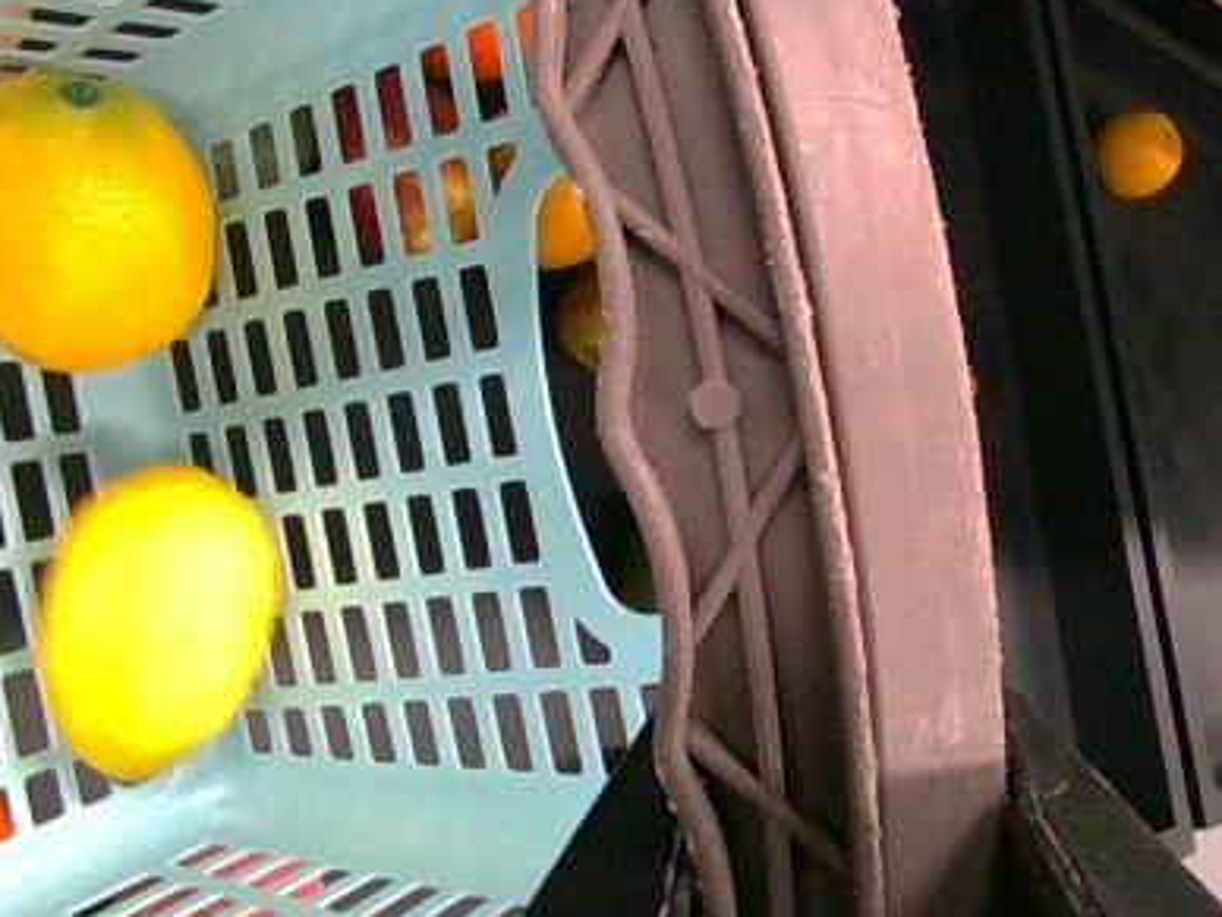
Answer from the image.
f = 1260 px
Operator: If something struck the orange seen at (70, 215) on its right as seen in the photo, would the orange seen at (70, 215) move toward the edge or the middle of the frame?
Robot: The edge.
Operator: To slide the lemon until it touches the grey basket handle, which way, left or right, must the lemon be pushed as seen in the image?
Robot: Right.
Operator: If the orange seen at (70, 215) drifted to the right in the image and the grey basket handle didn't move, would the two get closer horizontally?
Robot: Yes.
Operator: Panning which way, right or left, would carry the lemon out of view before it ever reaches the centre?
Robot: Right.
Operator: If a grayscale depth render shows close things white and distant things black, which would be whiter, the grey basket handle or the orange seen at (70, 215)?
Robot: The grey basket handle.
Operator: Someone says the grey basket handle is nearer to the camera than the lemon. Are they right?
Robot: Yes.
